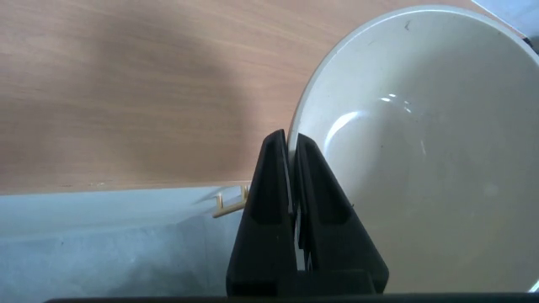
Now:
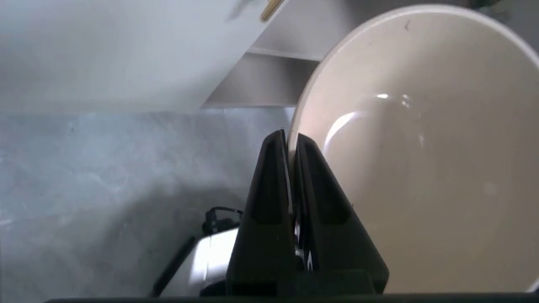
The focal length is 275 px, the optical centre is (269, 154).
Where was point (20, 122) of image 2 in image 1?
[15, 241]
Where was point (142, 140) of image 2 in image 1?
[124, 247]
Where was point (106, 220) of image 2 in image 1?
out of view
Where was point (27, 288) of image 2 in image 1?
out of view
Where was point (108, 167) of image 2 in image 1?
[90, 277]
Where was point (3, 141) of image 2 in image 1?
out of view
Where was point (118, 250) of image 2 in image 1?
out of view
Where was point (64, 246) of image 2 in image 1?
out of view
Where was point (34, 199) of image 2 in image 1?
out of view
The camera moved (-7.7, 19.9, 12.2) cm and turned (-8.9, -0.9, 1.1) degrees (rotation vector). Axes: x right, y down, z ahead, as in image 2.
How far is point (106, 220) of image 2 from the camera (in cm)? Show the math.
Match in image 1: out of view, so can't triangulate
Depth by eye ≈ 67.4 cm
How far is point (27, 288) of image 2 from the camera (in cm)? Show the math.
Match in image 1: out of view, so can't triangulate
Depth by eye ≈ 58.6 cm
